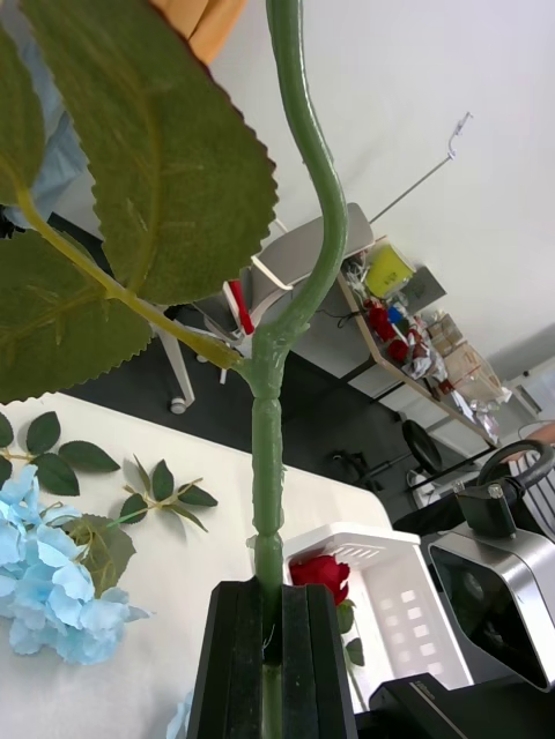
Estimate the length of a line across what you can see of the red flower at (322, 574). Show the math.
True size ~ 6.7 cm
Edges: (300, 563), (347, 587)
Apparent size = sqrt((347 - 300)**2 + (587 - 563)**2) = 53 px
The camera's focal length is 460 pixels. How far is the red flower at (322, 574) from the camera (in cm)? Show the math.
Depth = focal length * true size / apparent size = 460 * 6.7 / 53 = 58.2 cm
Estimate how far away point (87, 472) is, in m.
0.489
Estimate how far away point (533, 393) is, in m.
3.606
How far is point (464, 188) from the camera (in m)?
2.244
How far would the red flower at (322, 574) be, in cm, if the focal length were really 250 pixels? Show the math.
Depth = focal length * true size / apparent size = 250 * 6.7 / 53 = 31.6 cm
